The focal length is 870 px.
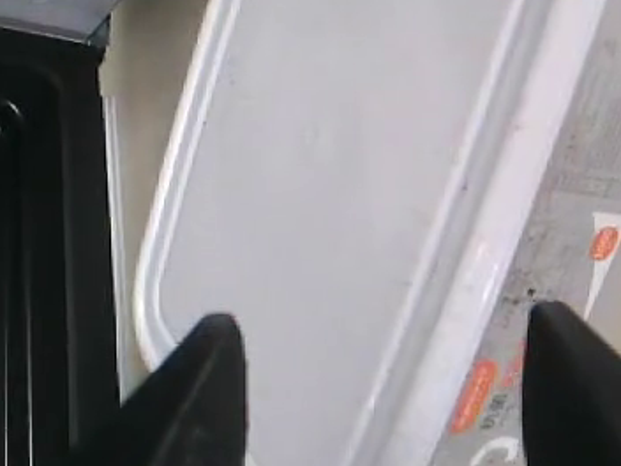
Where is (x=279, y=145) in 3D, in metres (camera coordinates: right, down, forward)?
(-0.008, -0.024, 0.236)

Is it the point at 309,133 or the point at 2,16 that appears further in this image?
the point at 2,16

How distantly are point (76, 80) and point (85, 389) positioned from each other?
150 mm

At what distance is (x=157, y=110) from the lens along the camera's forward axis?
43.1 centimetres

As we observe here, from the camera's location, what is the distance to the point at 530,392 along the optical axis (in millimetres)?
120

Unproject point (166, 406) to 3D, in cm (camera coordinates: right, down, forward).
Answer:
(-1.5, 1.8, 9.5)

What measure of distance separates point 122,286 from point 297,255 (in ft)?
0.701

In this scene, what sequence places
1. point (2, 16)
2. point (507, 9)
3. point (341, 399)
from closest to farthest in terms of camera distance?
1. point (507, 9)
2. point (341, 399)
3. point (2, 16)

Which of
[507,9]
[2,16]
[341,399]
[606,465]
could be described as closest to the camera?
[606,465]

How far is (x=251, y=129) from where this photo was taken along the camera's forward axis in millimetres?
248

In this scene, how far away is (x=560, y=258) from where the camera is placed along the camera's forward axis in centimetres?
18.8

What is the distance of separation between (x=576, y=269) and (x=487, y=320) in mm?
31

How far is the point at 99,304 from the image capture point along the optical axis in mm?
415

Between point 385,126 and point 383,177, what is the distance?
0.039ft

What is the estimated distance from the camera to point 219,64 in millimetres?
265

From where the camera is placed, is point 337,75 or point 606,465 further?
point 337,75

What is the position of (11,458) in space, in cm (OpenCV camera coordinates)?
(-12.1, 9.1, 38.3)

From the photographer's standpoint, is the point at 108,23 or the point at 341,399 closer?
the point at 341,399

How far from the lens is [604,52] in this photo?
16.2 centimetres

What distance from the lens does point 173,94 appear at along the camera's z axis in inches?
16.48

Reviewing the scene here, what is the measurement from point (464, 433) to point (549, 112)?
0.078 metres

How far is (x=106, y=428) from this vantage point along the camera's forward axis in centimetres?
8.9
